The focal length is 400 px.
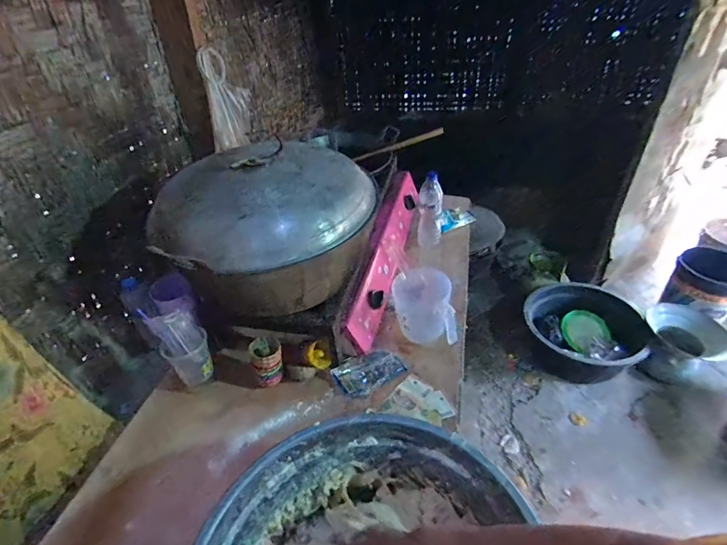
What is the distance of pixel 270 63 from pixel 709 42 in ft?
6.004

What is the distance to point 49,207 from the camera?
0.803 metres

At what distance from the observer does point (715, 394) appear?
1.708 m

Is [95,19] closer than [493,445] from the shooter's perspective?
Yes

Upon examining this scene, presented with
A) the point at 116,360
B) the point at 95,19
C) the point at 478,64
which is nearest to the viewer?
the point at 95,19

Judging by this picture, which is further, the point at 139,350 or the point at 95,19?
the point at 139,350

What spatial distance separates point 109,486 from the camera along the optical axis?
2.287ft

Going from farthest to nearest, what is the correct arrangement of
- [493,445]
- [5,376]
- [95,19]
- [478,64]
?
[478,64]
[493,445]
[95,19]
[5,376]

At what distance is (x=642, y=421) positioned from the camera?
5.664 ft

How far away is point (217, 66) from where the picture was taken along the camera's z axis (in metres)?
1.065

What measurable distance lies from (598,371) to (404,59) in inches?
74.69

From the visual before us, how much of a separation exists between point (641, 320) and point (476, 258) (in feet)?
2.687

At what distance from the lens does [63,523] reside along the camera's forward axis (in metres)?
0.632

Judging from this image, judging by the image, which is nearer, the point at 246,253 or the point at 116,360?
the point at 246,253

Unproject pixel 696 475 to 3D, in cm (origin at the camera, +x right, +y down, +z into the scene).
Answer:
(131.3, 80.2, 159.2)

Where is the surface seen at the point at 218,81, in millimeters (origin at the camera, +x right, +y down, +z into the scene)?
(-390, -511, 1082)

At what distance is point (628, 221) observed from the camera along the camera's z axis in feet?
7.580

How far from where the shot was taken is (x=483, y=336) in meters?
2.138

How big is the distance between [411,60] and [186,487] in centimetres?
230.2

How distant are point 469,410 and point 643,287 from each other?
139.8cm

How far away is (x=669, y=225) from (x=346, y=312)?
241.0 centimetres

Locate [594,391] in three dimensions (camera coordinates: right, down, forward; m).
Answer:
(1.041, 0.536, 1.818)

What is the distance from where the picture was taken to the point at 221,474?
0.733m
